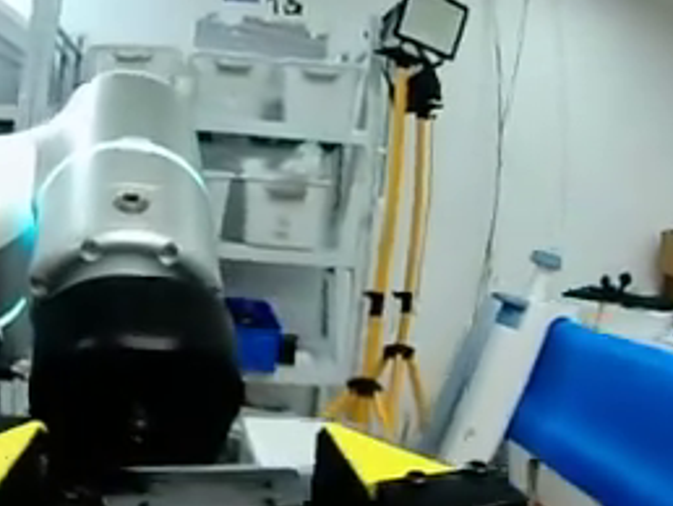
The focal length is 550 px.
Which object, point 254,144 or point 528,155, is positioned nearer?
point 254,144

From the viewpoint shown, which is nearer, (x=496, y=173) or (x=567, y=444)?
(x=567, y=444)

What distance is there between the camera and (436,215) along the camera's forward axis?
100.72 inches

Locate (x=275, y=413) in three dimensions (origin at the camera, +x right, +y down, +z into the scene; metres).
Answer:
(-0.227, 0.645, 2.151)

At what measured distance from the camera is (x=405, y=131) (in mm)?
2424

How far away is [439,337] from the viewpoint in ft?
8.55

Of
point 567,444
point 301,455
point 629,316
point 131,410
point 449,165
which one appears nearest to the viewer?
point 131,410

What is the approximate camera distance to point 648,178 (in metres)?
2.94

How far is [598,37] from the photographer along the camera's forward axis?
2811mm

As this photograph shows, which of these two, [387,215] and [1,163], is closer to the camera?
[1,163]

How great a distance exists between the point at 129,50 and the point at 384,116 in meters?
0.92

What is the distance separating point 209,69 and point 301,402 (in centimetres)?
141.1

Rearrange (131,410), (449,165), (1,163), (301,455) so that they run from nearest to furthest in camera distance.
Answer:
1. (131,410)
2. (1,163)
3. (301,455)
4. (449,165)

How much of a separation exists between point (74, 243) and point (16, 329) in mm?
151

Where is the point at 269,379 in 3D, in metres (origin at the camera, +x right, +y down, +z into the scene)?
(-0.216, 0.430, 1.836)

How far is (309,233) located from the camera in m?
1.84

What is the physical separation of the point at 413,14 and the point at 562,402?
157.3cm

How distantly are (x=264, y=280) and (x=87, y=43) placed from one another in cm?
131.4

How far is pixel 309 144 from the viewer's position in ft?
5.51

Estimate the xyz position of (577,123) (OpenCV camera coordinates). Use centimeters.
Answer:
(136.8, -67.1, 278.2)

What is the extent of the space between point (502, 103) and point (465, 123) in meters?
0.26

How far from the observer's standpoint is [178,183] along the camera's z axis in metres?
0.27

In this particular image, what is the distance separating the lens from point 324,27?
7.792 ft
